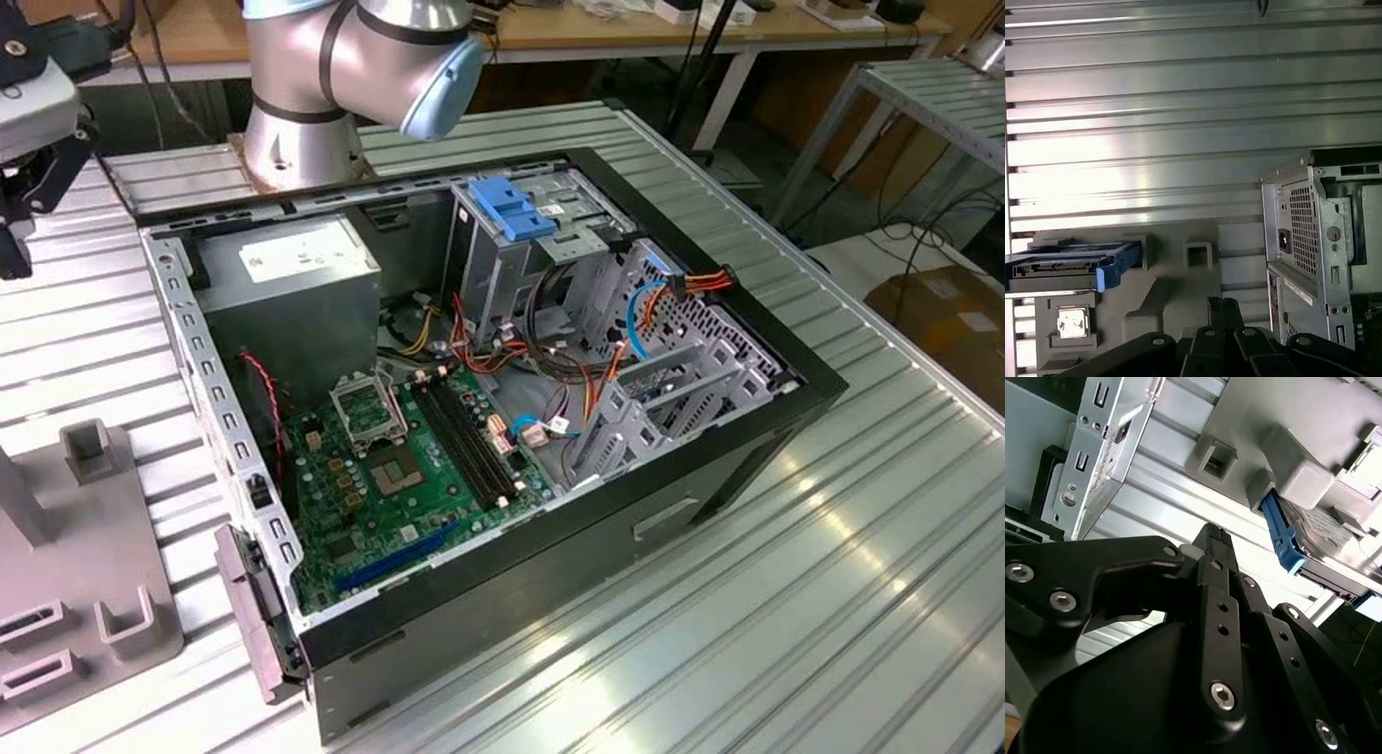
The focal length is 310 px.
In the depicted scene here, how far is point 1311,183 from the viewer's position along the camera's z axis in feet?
0.690

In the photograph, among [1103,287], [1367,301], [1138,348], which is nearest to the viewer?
[1138,348]

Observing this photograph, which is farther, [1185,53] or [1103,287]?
[1185,53]

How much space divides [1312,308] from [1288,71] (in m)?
0.288

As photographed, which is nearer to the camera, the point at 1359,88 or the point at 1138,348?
the point at 1138,348

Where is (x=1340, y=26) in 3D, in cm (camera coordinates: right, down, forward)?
(18.7, -20.6, 38.8)

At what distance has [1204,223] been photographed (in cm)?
37.2

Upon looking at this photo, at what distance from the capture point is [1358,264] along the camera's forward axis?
0.205 meters

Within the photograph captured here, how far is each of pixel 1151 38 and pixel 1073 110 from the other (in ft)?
0.436

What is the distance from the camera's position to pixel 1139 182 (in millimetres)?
379

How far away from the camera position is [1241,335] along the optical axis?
0.354 ft

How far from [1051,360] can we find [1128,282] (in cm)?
12.3

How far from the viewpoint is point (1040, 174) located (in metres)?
0.381

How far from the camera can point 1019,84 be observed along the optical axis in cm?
38.9

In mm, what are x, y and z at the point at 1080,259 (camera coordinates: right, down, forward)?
(-83, 52, 230)

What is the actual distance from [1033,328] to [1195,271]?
0.204 meters

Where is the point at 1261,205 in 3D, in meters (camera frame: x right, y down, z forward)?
(0.082, 0.021, 0.375)

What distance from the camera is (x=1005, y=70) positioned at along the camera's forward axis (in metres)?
0.390

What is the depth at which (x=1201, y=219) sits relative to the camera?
37.5 centimetres

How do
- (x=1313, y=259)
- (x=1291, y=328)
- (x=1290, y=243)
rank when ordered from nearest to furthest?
1. (x=1313, y=259)
2. (x=1291, y=328)
3. (x=1290, y=243)

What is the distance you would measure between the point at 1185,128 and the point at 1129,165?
82 millimetres

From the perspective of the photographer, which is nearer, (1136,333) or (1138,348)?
(1138,348)

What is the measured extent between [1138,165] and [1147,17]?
188mm
